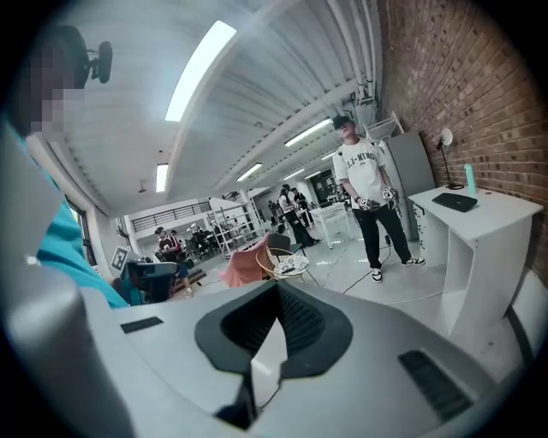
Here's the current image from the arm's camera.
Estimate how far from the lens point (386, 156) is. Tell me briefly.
The z-distance from the camera to point (386, 156) is 1.42 m.
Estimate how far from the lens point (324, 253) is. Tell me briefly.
The z-distance from the camera to point (324, 253) is 2.36 m.
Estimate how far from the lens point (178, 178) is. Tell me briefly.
The z-distance from the camera to point (178, 178) is 3.01 m.
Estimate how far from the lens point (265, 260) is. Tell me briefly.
The z-distance from the camera to point (265, 260) is 1.54 m.
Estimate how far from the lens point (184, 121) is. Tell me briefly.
The z-distance from the camera to point (184, 121) is 1.29 m.
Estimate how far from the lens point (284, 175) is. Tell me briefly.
The z-distance from the camera to point (284, 175) is 4.79 m.
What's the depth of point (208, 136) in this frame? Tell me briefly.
The image puts point (208, 136) at a depth of 2.09 m.
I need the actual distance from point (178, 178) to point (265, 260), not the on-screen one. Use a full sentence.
Measured point to point, point (178, 178) and point (265, 260) are 3.44 m apart.
